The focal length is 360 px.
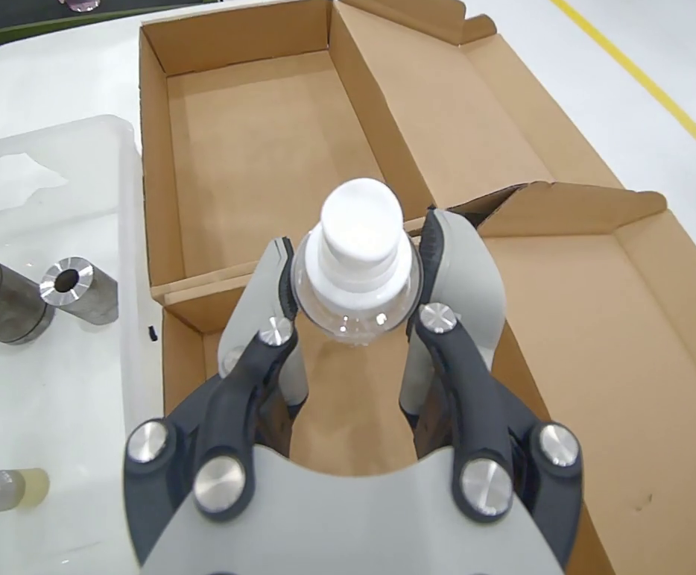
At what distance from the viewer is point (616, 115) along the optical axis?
1.24 m

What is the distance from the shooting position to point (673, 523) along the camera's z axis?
0.696 ft

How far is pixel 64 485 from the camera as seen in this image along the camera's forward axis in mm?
269

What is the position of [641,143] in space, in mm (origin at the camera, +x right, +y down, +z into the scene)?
(1132, -542, 1191)

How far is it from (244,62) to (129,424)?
41.7cm

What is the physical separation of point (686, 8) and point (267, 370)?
10.374 ft

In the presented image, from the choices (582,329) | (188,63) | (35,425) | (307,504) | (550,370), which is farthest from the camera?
(188,63)

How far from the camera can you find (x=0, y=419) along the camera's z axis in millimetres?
282

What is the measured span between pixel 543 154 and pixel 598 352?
0.25 metres

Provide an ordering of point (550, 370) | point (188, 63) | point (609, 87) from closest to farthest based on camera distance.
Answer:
point (550, 370) → point (188, 63) → point (609, 87)

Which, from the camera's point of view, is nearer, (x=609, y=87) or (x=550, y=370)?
(x=550, y=370)

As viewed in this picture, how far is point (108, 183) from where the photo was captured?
1.029 feet

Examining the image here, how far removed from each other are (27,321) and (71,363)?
0.05 metres

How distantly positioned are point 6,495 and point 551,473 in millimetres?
316

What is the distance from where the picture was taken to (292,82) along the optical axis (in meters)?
0.41

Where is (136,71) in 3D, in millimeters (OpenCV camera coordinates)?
(-267, -267, 419)

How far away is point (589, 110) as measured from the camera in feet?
4.09

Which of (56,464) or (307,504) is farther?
(56,464)

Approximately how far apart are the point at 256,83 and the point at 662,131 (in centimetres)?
165.1

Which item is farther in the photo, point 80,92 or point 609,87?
point 609,87

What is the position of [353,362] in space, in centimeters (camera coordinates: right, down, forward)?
(0.4, 5.9, 29.4)

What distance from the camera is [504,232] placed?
0.872 feet

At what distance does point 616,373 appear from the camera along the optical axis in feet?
0.82
